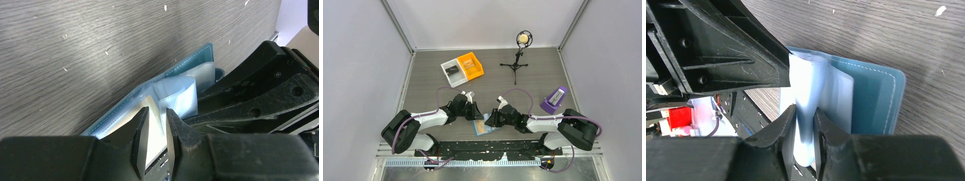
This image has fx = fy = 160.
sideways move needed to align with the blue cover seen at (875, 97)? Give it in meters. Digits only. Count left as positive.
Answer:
-0.057
